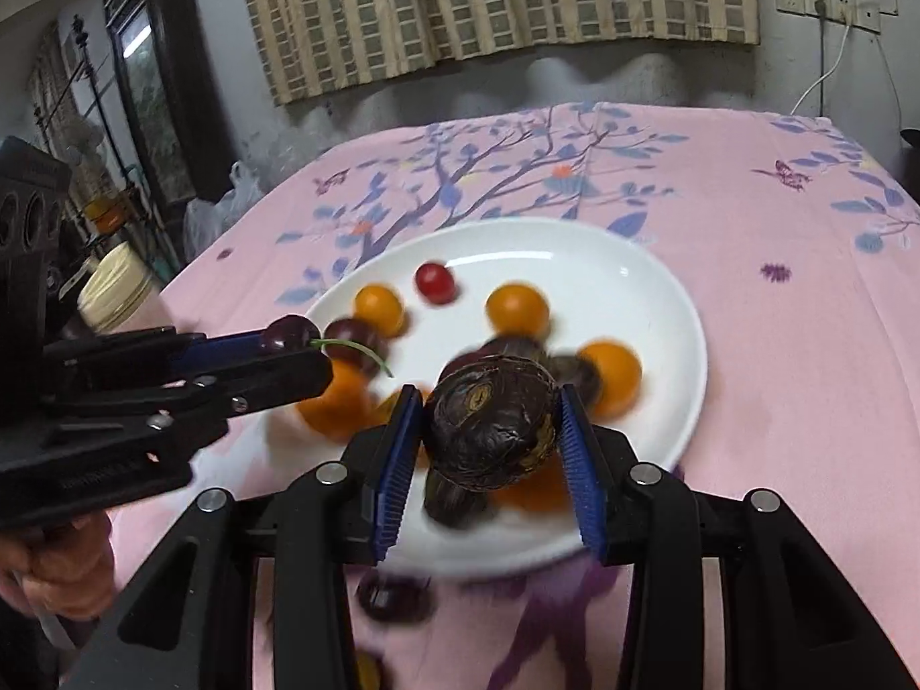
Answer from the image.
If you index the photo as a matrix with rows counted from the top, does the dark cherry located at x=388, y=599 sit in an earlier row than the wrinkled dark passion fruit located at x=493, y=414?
no
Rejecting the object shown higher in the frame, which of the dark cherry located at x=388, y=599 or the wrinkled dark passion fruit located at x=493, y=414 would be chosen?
the dark cherry
